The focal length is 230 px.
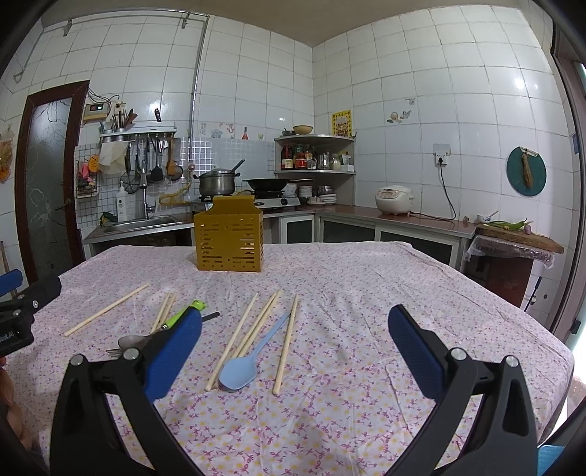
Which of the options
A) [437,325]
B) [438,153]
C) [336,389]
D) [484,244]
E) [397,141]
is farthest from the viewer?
[397,141]

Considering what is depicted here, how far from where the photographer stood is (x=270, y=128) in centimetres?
195.9

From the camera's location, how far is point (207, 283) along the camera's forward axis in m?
0.42

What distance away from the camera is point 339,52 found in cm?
178.5

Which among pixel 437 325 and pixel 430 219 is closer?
pixel 437 325

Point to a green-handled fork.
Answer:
[175,319]

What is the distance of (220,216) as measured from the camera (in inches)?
18.57

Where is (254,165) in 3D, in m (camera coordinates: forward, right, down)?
(1.939, -0.353, -0.672)

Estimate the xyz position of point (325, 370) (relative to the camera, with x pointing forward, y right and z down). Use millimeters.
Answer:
(216, 34, 142)

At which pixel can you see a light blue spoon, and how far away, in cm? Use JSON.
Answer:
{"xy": [244, 361], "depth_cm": 22.1}

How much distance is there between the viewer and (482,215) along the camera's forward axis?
1.17 m

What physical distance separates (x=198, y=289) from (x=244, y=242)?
146 mm

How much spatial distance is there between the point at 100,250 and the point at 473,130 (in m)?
2.45

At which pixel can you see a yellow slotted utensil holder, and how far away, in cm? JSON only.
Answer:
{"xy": [229, 234], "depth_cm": 48.2}

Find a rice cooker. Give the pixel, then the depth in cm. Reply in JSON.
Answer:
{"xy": [393, 200], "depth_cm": 139.4}

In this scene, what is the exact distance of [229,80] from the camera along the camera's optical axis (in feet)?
5.17

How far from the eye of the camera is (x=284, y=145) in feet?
6.68

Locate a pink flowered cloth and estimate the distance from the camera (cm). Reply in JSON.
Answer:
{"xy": [348, 311], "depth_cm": 33.9}

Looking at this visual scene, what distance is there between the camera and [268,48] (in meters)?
1.70

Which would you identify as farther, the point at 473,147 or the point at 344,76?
the point at 344,76

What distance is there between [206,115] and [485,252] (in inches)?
84.39

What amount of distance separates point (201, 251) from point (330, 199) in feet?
5.85
